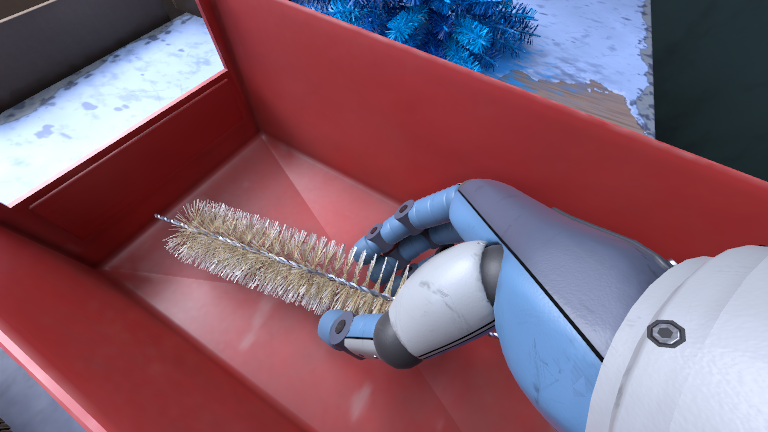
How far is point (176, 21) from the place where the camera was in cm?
32.9

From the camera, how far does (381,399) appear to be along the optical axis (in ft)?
0.493

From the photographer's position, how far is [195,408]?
86mm

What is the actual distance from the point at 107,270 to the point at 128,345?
11.2 centimetres

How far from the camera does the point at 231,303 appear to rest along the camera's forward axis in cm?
17.0

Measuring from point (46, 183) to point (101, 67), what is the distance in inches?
8.49

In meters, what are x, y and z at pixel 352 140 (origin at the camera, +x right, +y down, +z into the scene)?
(-0.020, -0.048, 0.190)

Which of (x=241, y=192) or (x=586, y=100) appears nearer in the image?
(x=241, y=192)

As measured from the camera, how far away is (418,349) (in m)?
0.086

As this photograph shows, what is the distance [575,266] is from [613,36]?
459mm

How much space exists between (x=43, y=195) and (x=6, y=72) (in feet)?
0.672

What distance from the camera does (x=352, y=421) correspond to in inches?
5.70

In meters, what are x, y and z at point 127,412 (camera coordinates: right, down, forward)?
(-0.053, 0.041, 0.062)

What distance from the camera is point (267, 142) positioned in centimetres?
23.7

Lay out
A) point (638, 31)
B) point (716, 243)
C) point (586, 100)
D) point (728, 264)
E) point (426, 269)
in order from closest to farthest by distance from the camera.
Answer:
point (728, 264) → point (426, 269) → point (716, 243) → point (586, 100) → point (638, 31)

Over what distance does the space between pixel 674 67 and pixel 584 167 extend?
1.235 meters

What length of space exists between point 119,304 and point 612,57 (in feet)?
1.608

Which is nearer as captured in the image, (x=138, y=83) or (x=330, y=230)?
(x=330, y=230)

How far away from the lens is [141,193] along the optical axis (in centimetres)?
17.8

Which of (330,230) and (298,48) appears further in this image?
(330,230)

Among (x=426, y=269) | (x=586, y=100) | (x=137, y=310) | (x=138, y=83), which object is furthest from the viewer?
(x=586, y=100)

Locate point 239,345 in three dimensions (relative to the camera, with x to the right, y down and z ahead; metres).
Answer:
(-0.077, 0.069, 0.159)

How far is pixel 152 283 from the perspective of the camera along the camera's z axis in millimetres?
174
